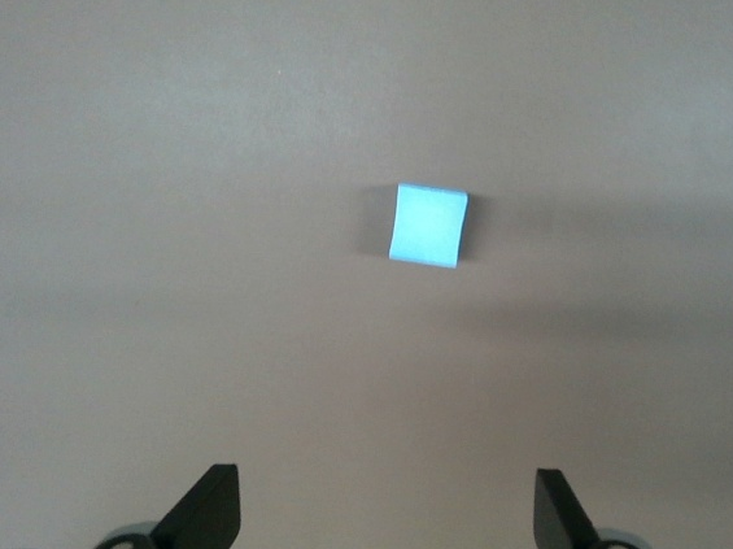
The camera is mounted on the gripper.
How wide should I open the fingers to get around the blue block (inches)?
2.2
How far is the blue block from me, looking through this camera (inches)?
16.4
